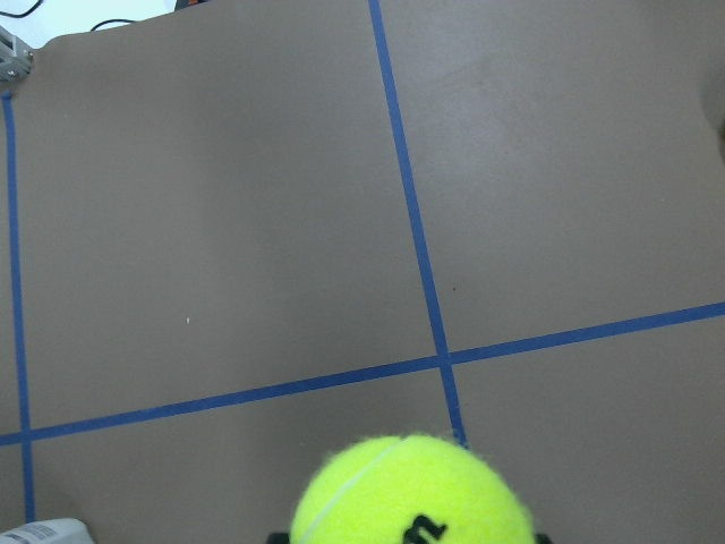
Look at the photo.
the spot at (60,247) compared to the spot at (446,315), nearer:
spot at (446,315)
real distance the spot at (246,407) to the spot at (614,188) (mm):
386
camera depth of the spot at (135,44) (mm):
575
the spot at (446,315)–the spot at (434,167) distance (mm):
140
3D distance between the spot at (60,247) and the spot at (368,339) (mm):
342
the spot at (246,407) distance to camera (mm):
483
